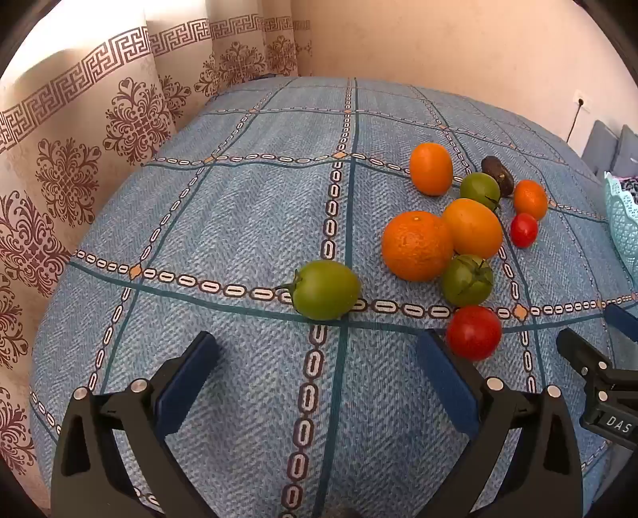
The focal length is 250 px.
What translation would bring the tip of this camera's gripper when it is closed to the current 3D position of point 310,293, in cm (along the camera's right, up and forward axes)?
(-0.2, 2.2, -2.8)

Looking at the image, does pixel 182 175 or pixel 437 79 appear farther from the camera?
pixel 437 79

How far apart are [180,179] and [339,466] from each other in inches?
9.41

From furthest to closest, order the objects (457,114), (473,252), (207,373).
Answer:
(457,114)
(473,252)
(207,373)

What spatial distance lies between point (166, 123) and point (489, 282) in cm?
41.1

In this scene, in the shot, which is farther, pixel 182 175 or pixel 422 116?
pixel 422 116

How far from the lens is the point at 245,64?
17.32 inches

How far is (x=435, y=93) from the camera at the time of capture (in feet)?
1.236

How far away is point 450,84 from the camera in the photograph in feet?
2.600

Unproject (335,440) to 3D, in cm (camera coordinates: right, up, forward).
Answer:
(0.8, -7.4, 8.3)

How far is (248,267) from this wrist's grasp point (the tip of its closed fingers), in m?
0.051

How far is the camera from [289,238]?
146 millimetres

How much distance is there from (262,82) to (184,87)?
0.157 metres

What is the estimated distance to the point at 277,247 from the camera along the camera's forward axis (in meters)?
0.143

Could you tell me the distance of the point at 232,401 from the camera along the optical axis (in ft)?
0.304

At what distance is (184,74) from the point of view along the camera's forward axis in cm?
29.8

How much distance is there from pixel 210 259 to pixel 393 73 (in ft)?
3.895

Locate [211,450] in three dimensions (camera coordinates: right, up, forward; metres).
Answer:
(-0.046, -0.083, 0.078)

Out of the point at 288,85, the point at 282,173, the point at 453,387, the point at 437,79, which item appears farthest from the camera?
the point at 437,79

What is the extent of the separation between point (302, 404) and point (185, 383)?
0.049 meters

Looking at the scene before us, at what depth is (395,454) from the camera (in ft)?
0.254

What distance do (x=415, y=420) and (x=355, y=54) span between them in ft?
4.069

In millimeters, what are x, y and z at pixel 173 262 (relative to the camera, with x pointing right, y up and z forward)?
(-92, 1, 138)

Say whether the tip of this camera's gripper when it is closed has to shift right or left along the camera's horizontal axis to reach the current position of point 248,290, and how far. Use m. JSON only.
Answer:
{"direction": "left", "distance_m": 0.036}

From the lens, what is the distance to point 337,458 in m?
0.078

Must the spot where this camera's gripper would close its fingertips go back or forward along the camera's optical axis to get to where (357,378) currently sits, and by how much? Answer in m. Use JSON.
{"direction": "back", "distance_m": 0.031}

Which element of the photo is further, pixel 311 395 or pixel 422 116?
pixel 422 116
